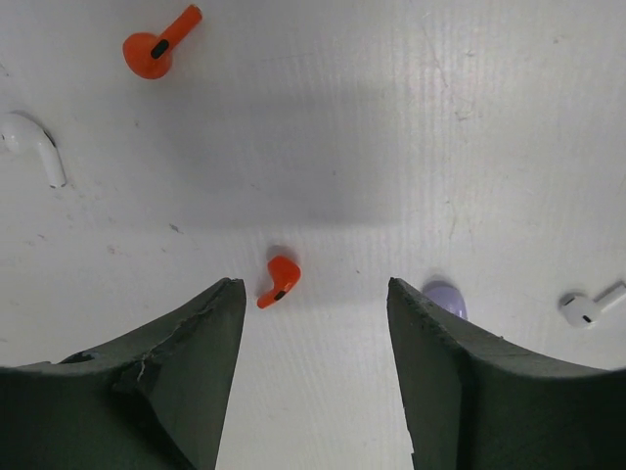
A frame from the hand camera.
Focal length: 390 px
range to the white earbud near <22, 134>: 0.158 metres
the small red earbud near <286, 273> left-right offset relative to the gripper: left by 0.013 metres
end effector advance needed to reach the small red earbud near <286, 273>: 0.020 metres
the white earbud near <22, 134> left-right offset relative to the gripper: left by 0.122 metres
